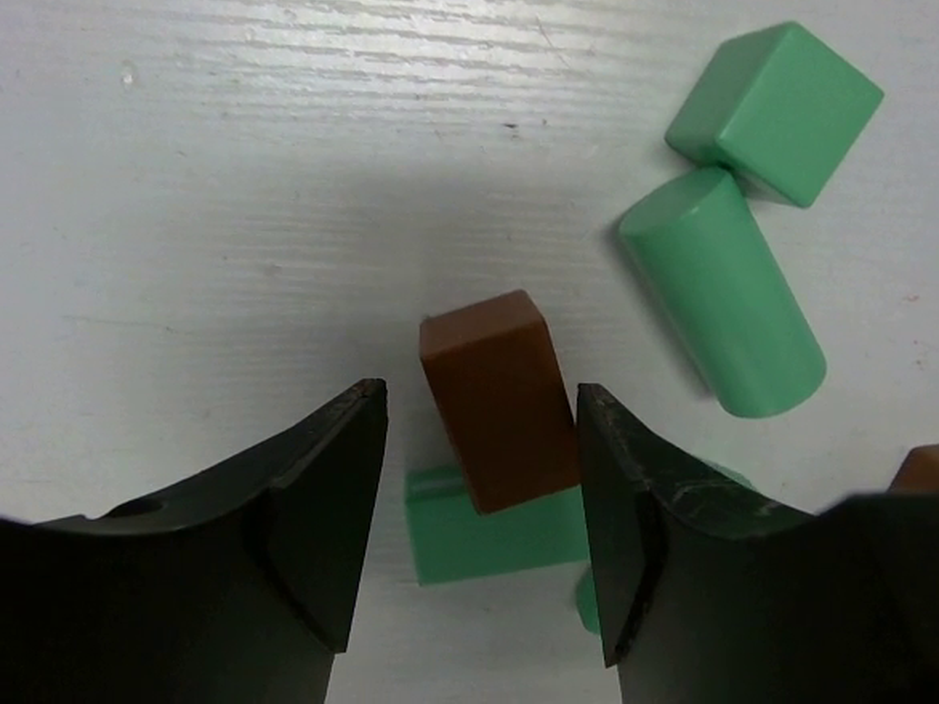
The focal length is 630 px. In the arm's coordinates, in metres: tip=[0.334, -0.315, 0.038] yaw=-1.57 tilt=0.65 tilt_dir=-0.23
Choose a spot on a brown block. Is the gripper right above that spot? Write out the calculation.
Brown block: at (489, 363)
Where the gripper would land: (478, 396)
Offset right in the picture ≈ 0.001 m
Offset up in the picture ≈ 0.010 m
Picture right, in the arm's axes = (cos(yaw), sin(yaw)) = (cos(-1.57), sin(-1.57)) = (0.001, -1.000)
Picture up, in the arm's axes = (-sin(yaw), cos(yaw)) = (1.000, 0.001)
Move = offset right * picture right + offset up * picture up = 0.001 * (0.001, -1.000) + 0.010 * (1.000, 0.001) = (0.010, -0.001) m
Goal = tip + move = (0.334, -0.315) + (0.010, -0.001) = (0.344, -0.316) m
Distance to move = sqrt(0.010^2 + (-0.001)^2) = 0.010 m
Lined up (within 0.02 m)? 0.010 < 0.02, so yes
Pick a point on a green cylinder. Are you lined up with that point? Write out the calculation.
Green cylinder: at (693, 238)
Where the gripper would land: (478, 396)
Offset right in the picture ≈ 0.048 m
Offset up in the picture ≈ 0.037 m
Picture right, in the arm's axes = (cos(yaw), sin(yaw)) = (cos(-1.57), sin(-1.57)) = (0.001, -1.000)
Picture up, in the arm's axes = (-sin(yaw), cos(yaw)) = (1.000, 0.001)
Move = offset right * picture right + offset up * picture up = 0.048 * (0.001, -1.000) + 0.037 * (1.000, 0.001) = (0.037, -0.048) m
Goal = tip + move = (0.334, -0.315) + (0.037, -0.048) = (0.371, -0.363) m
Distance to move = sqrt(0.037^2 + (-0.048)^2) = 0.061 m
Lined up (within 0.02 m)? 0.061 >= 0.02, so no
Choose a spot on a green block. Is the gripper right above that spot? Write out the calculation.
Green block: at (777, 109)
Where the gripper would land: (478, 396)
Offset right in the picture ≈ 0.064 m
Offset up in the picture ≈ 0.065 m
Picture right, in the arm's axes = (cos(yaw), sin(yaw)) = (cos(-1.57), sin(-1.57)) = (0.001, -1.000)
Picture up, in the arm's axes = (-sin(yaw), cos(yaw)) = (1.000, 0.001)
Move = offset right * picture right + offset up * picture up = 0.064 * (0.001, -1.000) + 0.065 * (1.000, 0.001) = (0.065, -0.064) m
Goal = tip + move = (0.334, -0.315) + (0.065, -0.064) = (0.399, -0.379) m
Distance to move = sqrt(0.065^2 + (-0.064)^2) = 0.091 m
Lined up (within 0.02 m)? 0.091 >= 0.02, so no
